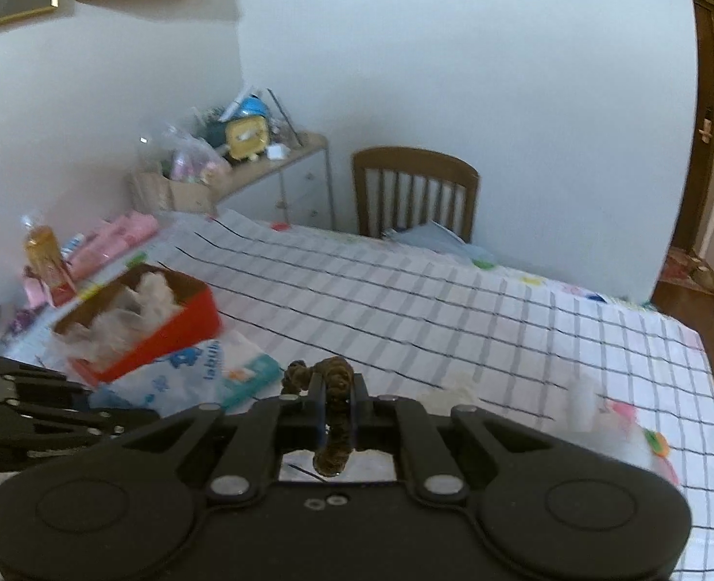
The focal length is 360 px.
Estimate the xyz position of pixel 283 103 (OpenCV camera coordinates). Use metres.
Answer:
(-0.269, -0.702, 1.213)

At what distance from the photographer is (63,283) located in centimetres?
49.8

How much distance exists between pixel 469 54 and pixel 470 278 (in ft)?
2.65

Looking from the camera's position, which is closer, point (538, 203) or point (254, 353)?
point (254, 353)

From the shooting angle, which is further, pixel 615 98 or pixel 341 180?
pixel 341 180

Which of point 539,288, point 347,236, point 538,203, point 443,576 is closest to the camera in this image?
point 443,576

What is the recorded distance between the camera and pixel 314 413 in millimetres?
93

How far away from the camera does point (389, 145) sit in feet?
3.65

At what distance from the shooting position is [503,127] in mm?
976

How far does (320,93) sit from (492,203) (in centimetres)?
70.7

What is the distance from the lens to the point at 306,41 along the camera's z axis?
104.5 centimetres

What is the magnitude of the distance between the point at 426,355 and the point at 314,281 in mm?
208

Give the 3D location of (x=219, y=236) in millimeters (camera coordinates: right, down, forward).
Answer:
(-258, -103, 647)

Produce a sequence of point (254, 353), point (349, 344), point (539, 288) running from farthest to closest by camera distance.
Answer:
point (539, 288), point (349, 344), point (254, 353)

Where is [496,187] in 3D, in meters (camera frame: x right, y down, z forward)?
(0.457, -0.337, 1.092)

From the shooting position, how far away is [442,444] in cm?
7.1

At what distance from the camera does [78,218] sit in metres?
0.75

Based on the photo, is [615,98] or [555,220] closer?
[615,98]

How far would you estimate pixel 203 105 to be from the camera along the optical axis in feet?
3.51

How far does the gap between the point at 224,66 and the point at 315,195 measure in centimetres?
62.2

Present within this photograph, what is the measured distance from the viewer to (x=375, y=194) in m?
1.25

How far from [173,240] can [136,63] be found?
2.123ft

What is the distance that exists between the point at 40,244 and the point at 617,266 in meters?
1.57
